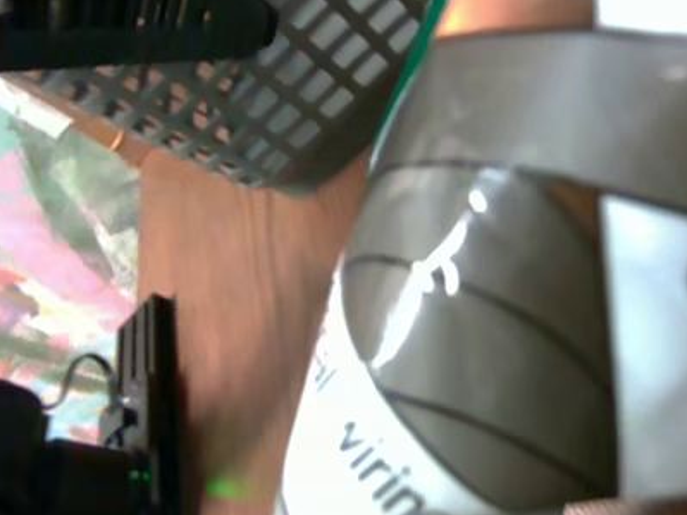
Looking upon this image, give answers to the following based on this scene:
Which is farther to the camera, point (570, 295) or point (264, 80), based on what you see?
point (264, 80)

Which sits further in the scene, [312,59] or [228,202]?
[228,202]

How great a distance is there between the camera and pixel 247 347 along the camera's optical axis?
464 mm

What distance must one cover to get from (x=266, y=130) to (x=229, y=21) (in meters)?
0.262

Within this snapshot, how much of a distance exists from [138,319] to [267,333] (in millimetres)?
196

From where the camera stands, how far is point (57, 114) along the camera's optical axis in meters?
0.836

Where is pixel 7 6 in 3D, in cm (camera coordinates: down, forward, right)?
(-6.2, 14.8, -8.2)

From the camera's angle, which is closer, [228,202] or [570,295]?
[570,295]

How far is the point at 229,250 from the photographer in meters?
0.560

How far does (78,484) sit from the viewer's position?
0.404 metres

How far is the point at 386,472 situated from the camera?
65 millimetres

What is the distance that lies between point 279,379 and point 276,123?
0.625ft

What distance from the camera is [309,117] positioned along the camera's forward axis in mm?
434

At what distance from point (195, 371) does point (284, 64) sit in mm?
269

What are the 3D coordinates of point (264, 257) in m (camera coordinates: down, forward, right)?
(0.000, 0.506, -0.067)

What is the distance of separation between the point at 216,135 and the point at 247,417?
209mm

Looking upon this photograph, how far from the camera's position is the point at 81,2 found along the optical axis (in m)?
0.162

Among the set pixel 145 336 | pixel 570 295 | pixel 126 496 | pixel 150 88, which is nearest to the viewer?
pixel 570 295

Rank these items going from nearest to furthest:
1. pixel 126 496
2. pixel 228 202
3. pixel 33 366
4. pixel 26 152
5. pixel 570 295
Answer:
pixel 570 295 < pixel 126 496 < pixel 228 202 < pixel 26 152 < pixel 33 366

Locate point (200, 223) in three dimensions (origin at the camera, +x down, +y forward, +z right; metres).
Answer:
(-0.038, 0.634, -0.152)

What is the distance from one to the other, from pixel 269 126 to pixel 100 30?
270mm

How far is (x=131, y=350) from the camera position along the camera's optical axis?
0.558m

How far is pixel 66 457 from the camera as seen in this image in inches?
16.19
